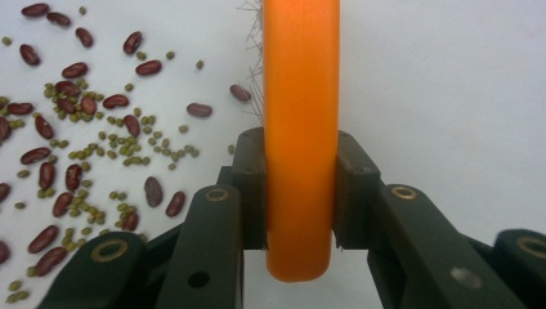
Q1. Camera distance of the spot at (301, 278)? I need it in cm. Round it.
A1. 8 cm, roughly.

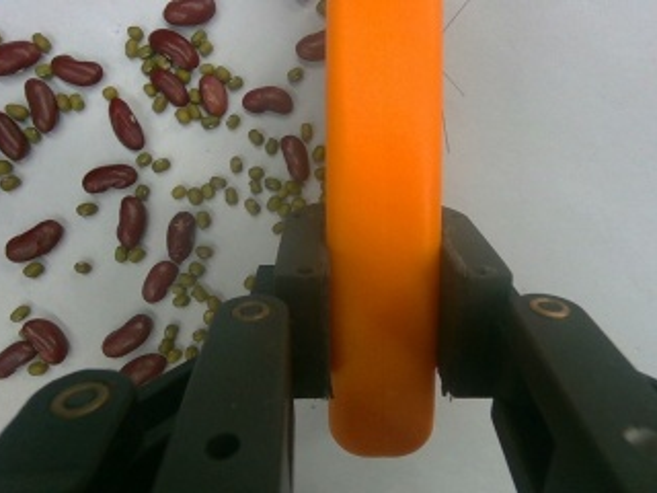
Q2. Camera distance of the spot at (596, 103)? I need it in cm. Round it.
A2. 16 cm, roughly.

